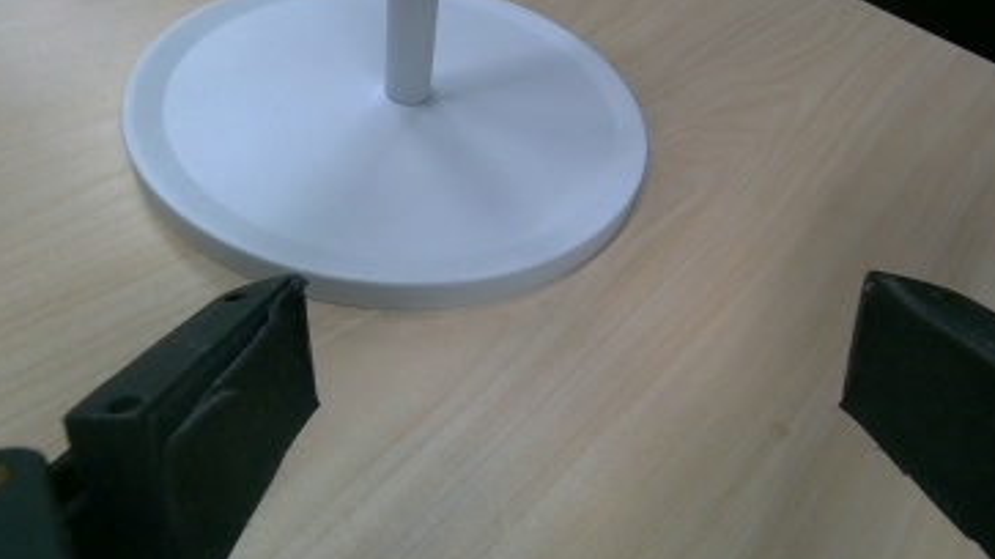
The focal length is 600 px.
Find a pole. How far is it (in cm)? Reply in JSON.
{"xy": [412, 12], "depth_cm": 21.7}
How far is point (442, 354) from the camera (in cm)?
18.4
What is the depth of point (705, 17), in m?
0.377
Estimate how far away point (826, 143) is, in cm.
30.6
